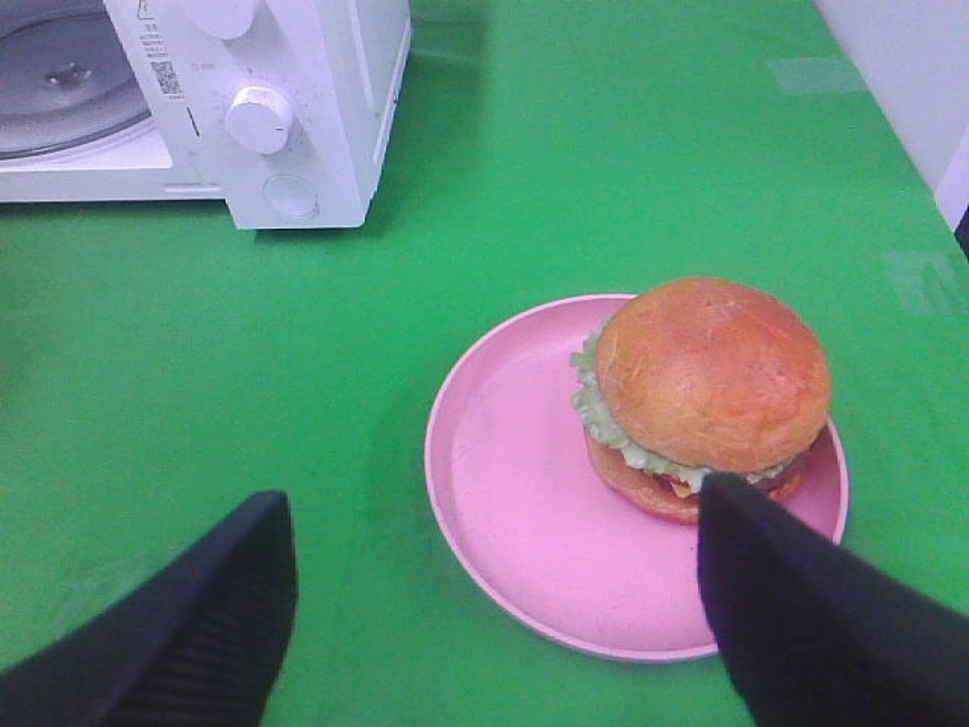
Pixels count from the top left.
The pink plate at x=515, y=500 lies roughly 29 cm from the fingertips.
